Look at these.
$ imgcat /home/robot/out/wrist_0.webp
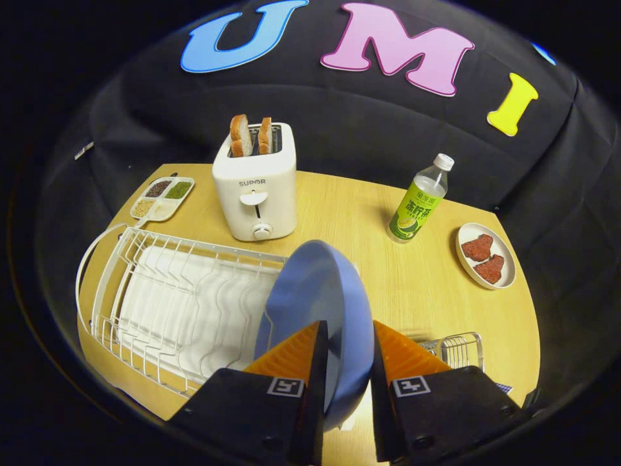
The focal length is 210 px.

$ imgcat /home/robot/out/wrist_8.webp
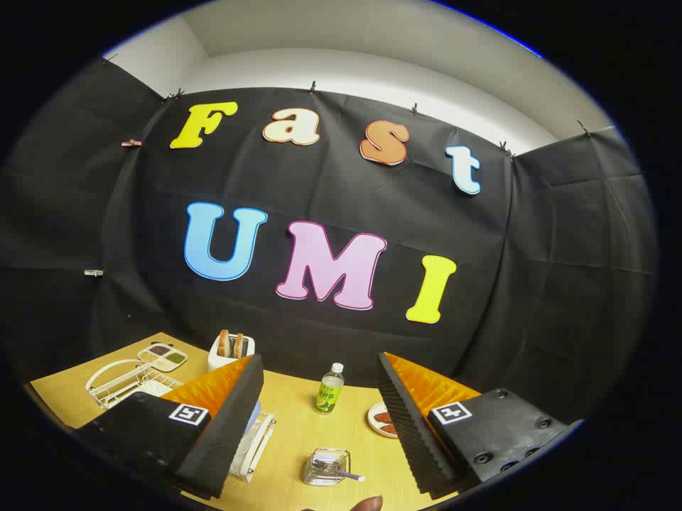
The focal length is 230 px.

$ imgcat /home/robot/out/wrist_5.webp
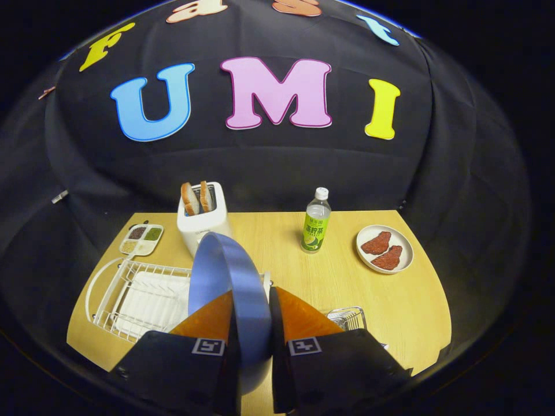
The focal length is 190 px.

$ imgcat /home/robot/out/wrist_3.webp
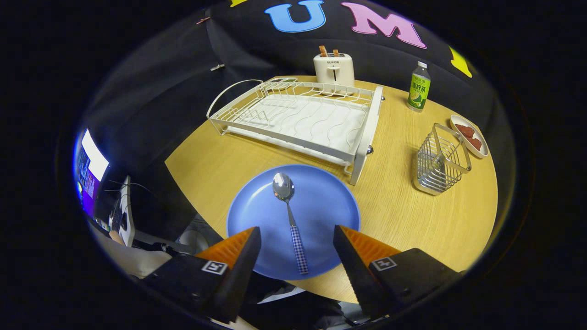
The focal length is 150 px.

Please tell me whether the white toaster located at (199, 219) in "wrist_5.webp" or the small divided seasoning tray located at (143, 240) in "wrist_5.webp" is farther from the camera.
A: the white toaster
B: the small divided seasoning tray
B: the small divided seasoning tray
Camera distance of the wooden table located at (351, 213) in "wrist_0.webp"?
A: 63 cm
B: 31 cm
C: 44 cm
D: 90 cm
C: 44 cm
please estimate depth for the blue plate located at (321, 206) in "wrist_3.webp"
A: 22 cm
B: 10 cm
A: 22 cm
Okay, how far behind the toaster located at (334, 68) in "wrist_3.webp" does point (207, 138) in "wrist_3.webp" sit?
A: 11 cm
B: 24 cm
A: 11 cm
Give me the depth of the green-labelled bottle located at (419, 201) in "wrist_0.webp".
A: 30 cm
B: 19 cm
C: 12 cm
A: 30 cm
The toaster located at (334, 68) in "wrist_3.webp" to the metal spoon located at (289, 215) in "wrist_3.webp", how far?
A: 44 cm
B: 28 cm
A: 44 cm
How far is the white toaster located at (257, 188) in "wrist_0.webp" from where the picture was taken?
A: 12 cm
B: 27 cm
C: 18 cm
B: 27 cm
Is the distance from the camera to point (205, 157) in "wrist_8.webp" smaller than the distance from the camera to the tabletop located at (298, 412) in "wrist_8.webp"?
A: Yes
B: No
B: No
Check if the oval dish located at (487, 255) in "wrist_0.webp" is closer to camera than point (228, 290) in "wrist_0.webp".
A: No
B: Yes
A: No
